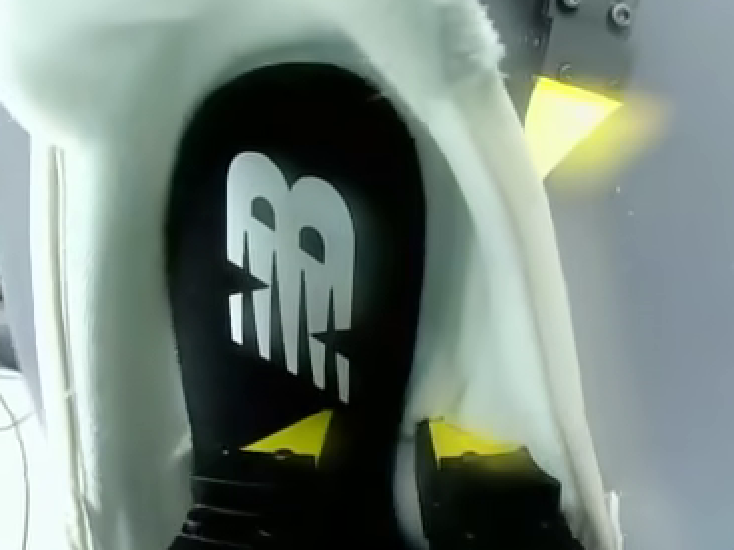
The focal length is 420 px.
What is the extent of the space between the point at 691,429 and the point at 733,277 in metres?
0.063

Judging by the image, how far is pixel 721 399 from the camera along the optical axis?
120 millimetres

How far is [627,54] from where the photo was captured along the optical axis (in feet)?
0.215

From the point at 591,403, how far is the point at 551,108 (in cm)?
10.3

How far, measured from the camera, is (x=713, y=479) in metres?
0.127

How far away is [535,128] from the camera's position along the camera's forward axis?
0.255 feet

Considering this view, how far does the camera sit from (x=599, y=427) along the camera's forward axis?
0.128m

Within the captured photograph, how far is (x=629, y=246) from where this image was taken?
116 millimetres

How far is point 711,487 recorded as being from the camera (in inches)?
5.04

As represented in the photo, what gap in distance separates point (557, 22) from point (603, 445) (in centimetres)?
14.0

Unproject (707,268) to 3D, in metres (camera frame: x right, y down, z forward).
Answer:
(0.119, -0.001, 0.113)

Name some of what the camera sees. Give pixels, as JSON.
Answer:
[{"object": "insole", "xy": [290, 272]}]

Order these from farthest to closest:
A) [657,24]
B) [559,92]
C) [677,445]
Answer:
1. [677,445]
2. [657,24]
3. [559,92]

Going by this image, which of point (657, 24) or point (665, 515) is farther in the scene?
point (665, 515)

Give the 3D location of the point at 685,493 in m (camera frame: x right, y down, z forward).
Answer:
(0.141, 0.101, 0.130)

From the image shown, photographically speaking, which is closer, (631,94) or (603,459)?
(631,94)

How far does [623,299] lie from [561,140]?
6.9cm

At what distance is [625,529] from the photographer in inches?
5.37
